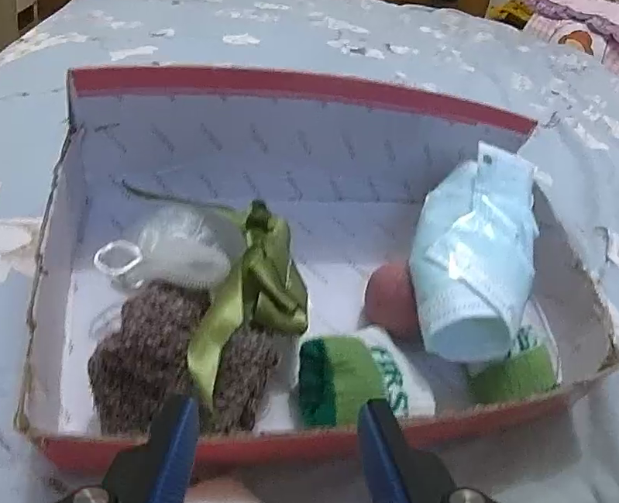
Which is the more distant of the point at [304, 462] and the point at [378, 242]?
point at [378, 242]
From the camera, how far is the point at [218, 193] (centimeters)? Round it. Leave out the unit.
28
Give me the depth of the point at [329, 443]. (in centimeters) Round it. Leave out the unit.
17
